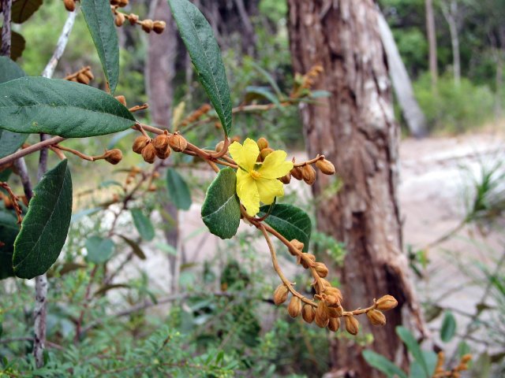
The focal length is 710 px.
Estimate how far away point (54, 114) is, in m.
0.33
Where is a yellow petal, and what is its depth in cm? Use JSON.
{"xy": [248, 192], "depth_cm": 34.8}
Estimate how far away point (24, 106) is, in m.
0.32
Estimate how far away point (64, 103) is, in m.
0.34
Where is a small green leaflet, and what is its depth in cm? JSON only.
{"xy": [44, 224], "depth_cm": 35.3}
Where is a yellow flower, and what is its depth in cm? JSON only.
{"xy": [258, 175], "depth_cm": 35.2}
